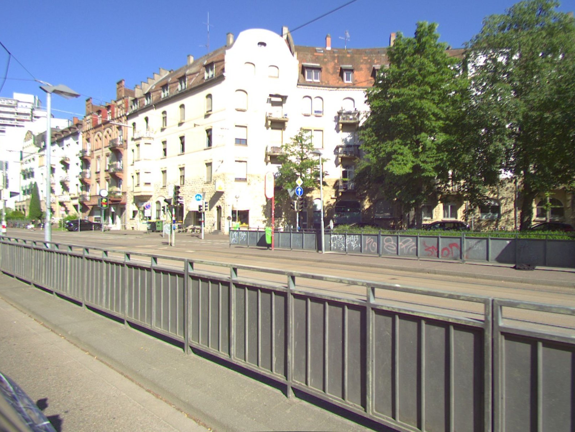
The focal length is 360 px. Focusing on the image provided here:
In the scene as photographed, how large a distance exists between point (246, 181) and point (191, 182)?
699cm

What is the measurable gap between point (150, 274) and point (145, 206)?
124 ft

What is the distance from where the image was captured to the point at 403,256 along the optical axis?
40.0 ft

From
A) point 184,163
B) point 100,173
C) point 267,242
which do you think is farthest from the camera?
point 100,173

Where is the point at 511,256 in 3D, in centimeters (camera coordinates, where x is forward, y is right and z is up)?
(1007, 640, -111)

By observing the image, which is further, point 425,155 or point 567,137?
point 425,155

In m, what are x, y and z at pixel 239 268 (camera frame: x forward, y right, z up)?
(11.36, -1.52, -1.61)

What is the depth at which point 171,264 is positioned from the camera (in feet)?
40.9

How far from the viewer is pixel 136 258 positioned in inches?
564

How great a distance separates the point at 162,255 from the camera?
52.2ft

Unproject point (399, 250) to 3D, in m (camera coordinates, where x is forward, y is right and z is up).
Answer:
(12.29, 3.85, -1.17)

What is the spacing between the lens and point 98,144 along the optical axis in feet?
184

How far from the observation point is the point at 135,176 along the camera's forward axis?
45181 mm

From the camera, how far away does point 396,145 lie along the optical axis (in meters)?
20.7

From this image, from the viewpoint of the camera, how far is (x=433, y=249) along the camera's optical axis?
453 inches

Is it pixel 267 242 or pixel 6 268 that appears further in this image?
pixel 267 242

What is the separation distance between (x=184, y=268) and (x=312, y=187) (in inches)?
1055

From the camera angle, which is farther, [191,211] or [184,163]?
[184,163]

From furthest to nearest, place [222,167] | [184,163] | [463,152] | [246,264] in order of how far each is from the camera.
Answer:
[184,163] > [222,167] > [463,152] > [246,264]

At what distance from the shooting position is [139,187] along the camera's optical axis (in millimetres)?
44280

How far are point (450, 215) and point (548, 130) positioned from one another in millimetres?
18551

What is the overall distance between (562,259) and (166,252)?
1536 cm

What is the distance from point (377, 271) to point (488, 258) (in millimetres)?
3317
